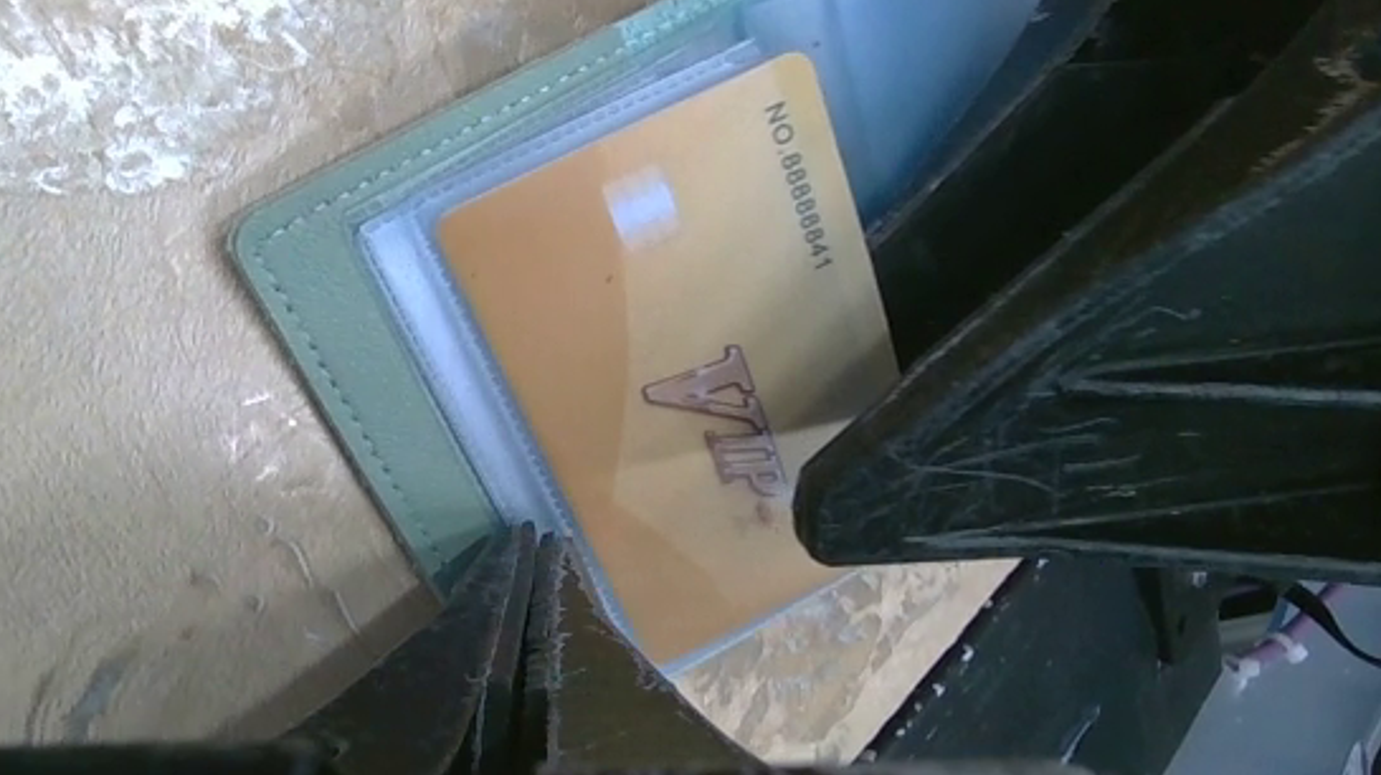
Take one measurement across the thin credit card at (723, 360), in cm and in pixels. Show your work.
Real size ≈ 5.3 cm
Edge pixels: (541, 447), (875, 288)
Size in pixels = √((875 − 541)² + (447 − 288)²) = 370 px
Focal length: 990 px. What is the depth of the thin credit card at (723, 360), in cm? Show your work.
Distance = focal length × real size ÷ size in pixels = 990 × 5.3 ÷ 370 = 14.2 cm
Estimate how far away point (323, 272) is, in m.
0.12
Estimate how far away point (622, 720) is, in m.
0.08
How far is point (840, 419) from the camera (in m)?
0.15
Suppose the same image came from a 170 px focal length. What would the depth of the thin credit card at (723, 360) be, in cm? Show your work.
Distance = focal length × real size ÷ size in pixels = 170 × 5.3 ÷ 370 = 2.4 cm
